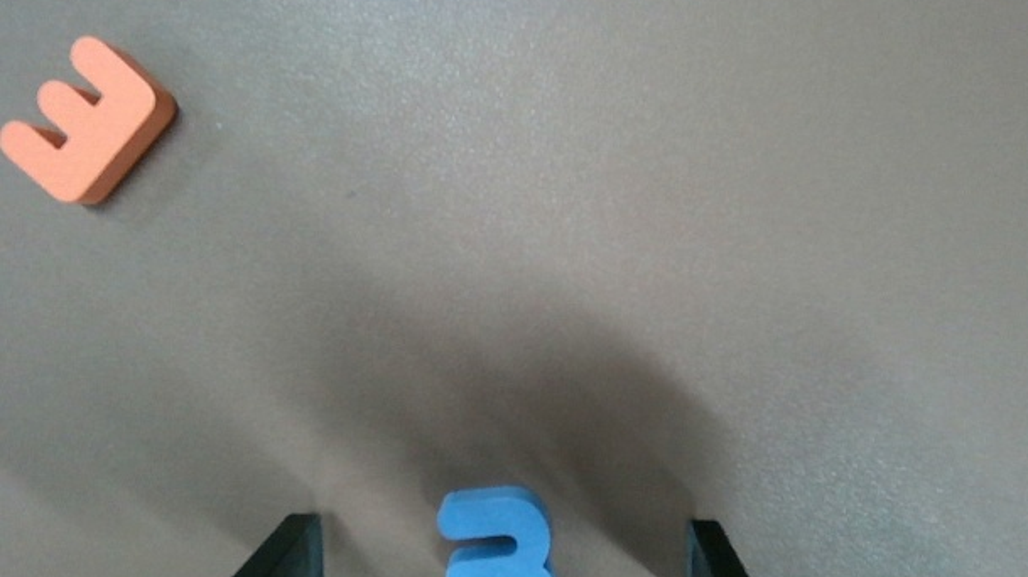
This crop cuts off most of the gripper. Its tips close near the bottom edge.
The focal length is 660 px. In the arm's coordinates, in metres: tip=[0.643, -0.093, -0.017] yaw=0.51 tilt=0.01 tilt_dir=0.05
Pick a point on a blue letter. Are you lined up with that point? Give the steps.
Blue letter: at (502, 574)
Going straight down, the gripper lands at: (504, 553)
Offset right in the picture ~ 0.000 m
Offset up in the picture ~ 0.004 m
Picture right, in the arm's axes = (cos(yaw), sin(yaw)) = (cos(0.51), sin(0.51)) = (0.873, 0.488)
Picture up, in the arm's axes = (-sin(yaw), cos(yaw)) = (-0.488, 0.873)
Move = offset right * picture right + offset up * picture up = 0.000 * (0.873, 0.488) + 0.004 * (-0.488, 0.873) = (-0.002, 0.003) m
Target = tip + move = (0.643, -0.093) + (-0.002, 0.003) = (0.641, -0.090) m
Distance to move = sqrt((-0.002)**2 + 0.003**2) = 0.004 m
Lined up (within 0.02 m)? 0.004 < 0.02, so yes
